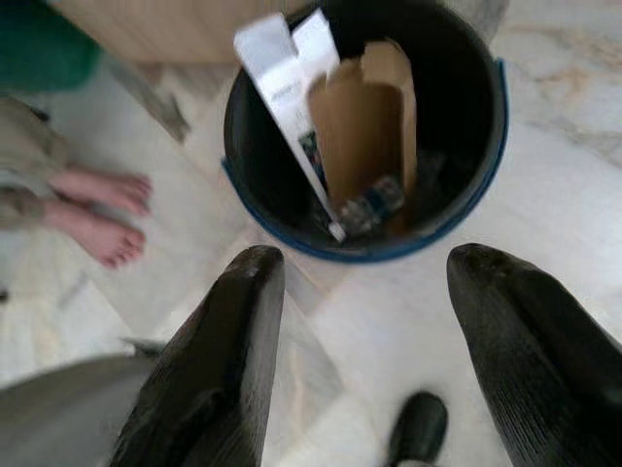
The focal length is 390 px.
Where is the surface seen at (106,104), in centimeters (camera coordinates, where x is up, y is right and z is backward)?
(28.0, -46.3, -90.5)

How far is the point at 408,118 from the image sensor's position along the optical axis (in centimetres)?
42.2

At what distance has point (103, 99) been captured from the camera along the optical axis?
0.910 meters

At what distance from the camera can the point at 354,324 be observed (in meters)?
0.657

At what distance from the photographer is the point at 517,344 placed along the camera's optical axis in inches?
2.71

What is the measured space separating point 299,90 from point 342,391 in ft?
1.561

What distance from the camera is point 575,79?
0.614m

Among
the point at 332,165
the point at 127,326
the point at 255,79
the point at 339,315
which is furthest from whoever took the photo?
the point at 127,326

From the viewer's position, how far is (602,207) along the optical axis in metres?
0.585

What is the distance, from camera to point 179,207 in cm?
80.1

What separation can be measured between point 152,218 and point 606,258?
803 millimetres

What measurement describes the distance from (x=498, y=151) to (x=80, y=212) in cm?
77.3

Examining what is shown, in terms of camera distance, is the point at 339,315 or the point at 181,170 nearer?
the point at 339,315

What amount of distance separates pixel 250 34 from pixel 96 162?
0.641 m

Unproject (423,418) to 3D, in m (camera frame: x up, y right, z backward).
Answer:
(-0.283, 0.170, -0.575)

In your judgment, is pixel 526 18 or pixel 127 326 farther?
pixel 127 326

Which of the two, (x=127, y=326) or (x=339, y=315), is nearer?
(x=339, y=315)

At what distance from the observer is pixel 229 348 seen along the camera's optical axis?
0.061 metres

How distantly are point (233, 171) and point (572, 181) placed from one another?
518 mm

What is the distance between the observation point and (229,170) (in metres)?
0.433

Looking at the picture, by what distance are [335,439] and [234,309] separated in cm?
67.1

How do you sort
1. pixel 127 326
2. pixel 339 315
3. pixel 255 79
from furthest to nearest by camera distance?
pixel 127 326, pixel 339 315, pixel 255 79

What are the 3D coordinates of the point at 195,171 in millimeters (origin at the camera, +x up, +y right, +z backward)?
(112, -229, -807)
